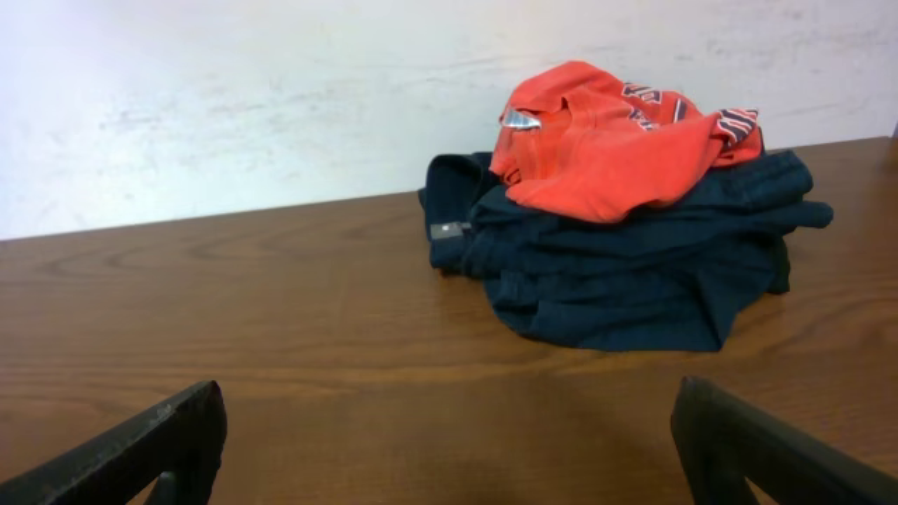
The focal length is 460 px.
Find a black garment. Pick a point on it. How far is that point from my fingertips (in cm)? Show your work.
Where the fingertips would meet: at (443, 417), depth ≈ 9.5 cm
Black garment: at (640, 282), depth ≈ 35.1 cm
Ahead = object depth − fingertip depth = 35.1 − 9.5 = 25.6 cm
Right of the fingertips ≈ 15.1 cm
Down from the fingertips ≈ -1.0 cm
Total distance = √(ahead² + right² + down²) = √(25.6² + 15.1² + (-1.0)²) = 29.7 cm
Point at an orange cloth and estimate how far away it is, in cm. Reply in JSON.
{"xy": [625, 146], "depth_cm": 33.1}
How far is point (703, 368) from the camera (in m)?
0.30
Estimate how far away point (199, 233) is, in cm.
59.7
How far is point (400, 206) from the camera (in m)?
0.59
